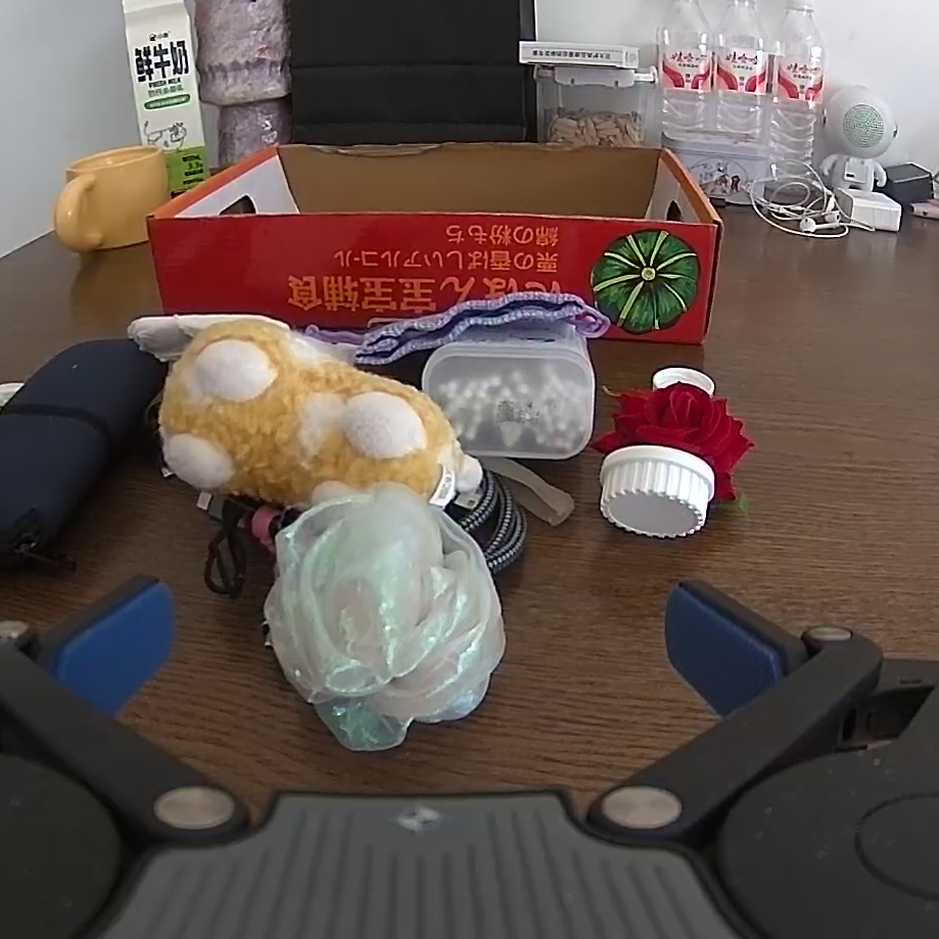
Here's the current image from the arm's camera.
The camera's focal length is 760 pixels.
[request] Comparing the pale iridescent plastic bag near (382, 606) with the white lid near (655, 490), which is smaller in real life?
[reply] the white lid
[request] Seen from the wrist camera, is moving the white lid near (655, 490) toward the red cardboard box near (331, 237) a move to the right or to the left?
[reply] left
[request] In camera-relative terms, what left/right, up/down and forward/back movement carries the white lid near (655, 490) to the position of the pale iridescent plastic bag near (382, 606)? Answer in millimeters.
[reply] left: 85 millimeters / down: 19 millimeters / back: 67 millimeters
[request] Depth relative to the camera, the white lid near (655, 490) vs the red cardboard box near (331, 237): closer or farther?
[reply] closer
[request] If the red cardboard box near (331, 237) were pushed to the yellow plush toy near (264, 417), would it move closer to the viewer or farther from the viewer?
[reply] closer
